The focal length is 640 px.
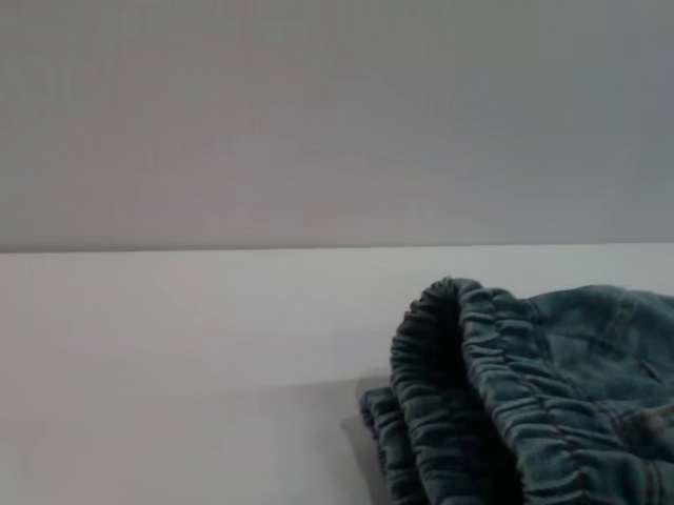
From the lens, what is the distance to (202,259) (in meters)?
0.405

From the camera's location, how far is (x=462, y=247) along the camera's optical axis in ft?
1.541

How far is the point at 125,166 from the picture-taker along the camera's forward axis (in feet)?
1.198

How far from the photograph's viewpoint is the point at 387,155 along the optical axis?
0.407m

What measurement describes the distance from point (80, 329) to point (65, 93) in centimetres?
12.2

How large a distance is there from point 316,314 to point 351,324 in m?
0.021

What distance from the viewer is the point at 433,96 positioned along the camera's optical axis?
1.285 ft

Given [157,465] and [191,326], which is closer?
[157,465]

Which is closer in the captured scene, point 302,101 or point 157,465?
point 157,465

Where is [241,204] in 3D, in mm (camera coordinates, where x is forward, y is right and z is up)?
(400, -55, 31)

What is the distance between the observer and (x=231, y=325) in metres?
0.353

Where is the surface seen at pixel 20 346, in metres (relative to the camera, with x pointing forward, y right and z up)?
(0.313, -0.149, -0.045)

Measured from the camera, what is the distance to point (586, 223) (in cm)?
49.5

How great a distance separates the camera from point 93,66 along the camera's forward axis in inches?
12.93

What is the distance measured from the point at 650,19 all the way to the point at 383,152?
187 millimetres

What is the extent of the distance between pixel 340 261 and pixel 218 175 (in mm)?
101

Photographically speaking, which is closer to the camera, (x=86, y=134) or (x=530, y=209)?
(x=86, y=134)

